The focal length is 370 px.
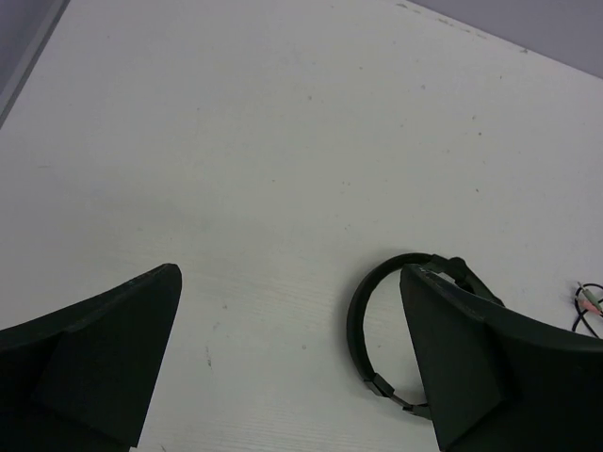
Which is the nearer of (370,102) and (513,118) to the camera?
(370,102)

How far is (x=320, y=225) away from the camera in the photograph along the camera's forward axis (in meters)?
0.416

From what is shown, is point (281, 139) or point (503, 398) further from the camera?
point (281, 139)

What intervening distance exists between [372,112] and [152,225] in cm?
30.2

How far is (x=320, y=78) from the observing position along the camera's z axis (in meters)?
0.470

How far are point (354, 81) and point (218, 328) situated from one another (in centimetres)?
35.0

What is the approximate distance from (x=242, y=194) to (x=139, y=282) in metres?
0.289

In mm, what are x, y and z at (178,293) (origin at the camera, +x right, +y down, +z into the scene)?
(-51, 26, 150)

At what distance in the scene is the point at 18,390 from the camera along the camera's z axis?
0.067 m

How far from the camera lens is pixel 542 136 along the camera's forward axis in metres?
0.537

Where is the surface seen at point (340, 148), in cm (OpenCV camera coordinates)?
(4.5, -10.1, 44.9)

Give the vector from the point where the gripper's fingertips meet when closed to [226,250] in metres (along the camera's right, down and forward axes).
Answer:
(-0.075, 0.005, 0.234)

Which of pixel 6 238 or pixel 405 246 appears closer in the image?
pixel 6 238

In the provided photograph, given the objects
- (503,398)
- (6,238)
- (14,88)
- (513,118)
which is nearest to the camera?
(503,398)

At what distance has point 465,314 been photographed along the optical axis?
0.297 feet

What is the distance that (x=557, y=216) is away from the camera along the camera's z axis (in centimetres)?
50.4

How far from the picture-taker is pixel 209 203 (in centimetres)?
39.2

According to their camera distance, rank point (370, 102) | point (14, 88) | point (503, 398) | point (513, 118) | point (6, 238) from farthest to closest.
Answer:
point (513, 118) → point (370, 102) → point (14, 88) → point (6, 238) → point (503, 398)

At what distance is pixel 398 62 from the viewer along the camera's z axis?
50.8cm

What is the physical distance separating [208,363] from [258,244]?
12.7 centimetres

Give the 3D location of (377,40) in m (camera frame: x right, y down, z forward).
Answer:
(0.102, -0.266, 0.510)

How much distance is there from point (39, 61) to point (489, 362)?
49.5cm

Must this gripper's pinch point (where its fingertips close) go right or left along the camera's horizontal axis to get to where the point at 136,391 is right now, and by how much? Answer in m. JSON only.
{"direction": "left", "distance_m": 0.046}

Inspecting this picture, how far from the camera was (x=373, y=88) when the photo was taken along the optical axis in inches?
19.13

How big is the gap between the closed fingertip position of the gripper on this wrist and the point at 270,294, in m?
0.240

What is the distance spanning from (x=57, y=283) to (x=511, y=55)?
0.679m

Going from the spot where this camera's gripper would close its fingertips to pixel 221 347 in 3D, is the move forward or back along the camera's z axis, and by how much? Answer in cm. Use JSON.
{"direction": "forward", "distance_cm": 20.8}
